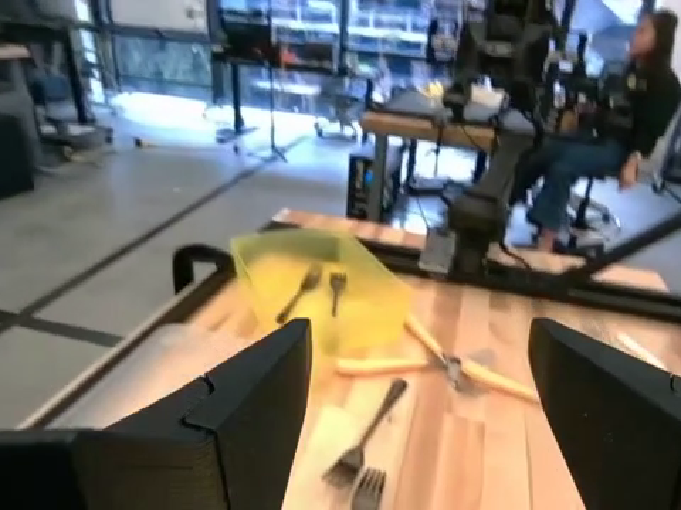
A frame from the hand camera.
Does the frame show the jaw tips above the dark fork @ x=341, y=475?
Yes.

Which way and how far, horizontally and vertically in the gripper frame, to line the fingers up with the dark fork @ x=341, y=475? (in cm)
In the end effector's frame, pointing the fingers straight at the dark fork @ x=341, y=475 calls for a shift of 4.7 centimeters left and 28.0 centimeters down.

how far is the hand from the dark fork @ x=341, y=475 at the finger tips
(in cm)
Straight-line range from the fingertips to the dark fork @ x=341, y=475: 37.0 centimeters.

